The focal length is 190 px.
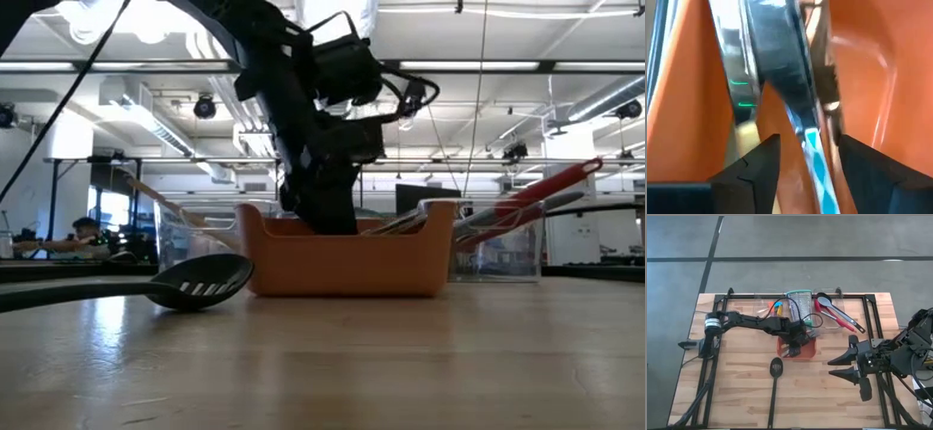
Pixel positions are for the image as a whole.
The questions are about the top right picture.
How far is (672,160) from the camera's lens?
78 mm

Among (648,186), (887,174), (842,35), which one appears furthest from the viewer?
(842,35)

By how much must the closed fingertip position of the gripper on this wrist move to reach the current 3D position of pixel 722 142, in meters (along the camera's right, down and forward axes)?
(-0.054, 0.002, 0.011)

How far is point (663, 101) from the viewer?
0.068 m

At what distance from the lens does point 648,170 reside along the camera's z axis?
6.7cm

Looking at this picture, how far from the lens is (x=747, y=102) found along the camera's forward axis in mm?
89

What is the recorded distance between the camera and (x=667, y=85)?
0.222ft

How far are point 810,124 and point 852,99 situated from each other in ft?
0.229

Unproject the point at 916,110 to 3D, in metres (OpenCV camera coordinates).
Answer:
(0.087, 0.002, 0.131)

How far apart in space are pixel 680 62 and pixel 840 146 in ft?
0.276

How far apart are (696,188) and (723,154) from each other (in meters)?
0.095

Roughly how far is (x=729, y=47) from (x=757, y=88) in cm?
2.1

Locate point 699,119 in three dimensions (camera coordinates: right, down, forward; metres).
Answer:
(-0.043, 0.006, 0.091)

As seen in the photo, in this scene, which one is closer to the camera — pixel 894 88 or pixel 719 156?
pixel 719 156

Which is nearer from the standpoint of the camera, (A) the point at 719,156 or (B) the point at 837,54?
(A) the point at 719,156

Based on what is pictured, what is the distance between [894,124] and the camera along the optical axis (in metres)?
0.147

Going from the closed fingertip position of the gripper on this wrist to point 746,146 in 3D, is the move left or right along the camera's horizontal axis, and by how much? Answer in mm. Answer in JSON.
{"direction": "left", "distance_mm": 33}

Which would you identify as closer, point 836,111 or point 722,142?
point 836,111

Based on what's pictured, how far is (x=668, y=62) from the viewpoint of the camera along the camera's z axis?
67mm

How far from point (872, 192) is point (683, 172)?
0.080 meters

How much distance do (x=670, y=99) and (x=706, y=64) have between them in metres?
0.024

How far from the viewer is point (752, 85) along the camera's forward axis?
8.7 cm

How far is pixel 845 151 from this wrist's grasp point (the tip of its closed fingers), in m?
0.021

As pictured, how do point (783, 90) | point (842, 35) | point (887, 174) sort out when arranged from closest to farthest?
1. point (887, 174)
2. point (783, 90)
3. point (842, 35)

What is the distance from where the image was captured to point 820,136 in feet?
0.319

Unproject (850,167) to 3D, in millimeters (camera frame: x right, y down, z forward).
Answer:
(28, 28, 88)

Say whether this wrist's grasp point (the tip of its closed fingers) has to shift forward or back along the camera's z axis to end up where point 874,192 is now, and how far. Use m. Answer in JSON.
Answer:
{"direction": "back", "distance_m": 0.041}
